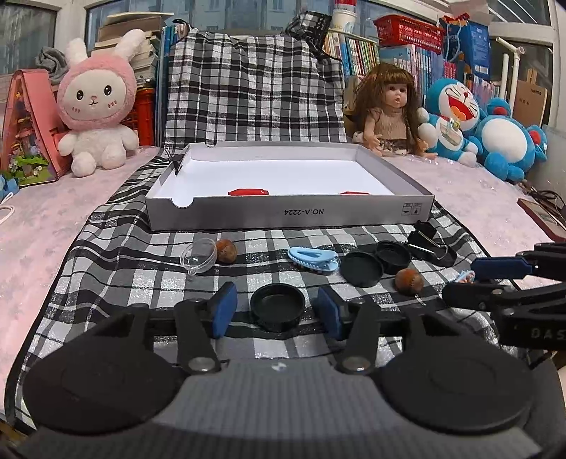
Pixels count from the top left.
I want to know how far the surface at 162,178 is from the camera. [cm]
27.0 cm

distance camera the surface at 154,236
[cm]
22.7 cm

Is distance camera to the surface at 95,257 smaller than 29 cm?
yes

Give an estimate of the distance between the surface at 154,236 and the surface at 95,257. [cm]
6.2 cm

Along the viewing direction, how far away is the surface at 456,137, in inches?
21.4 in

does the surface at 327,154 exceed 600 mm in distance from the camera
no

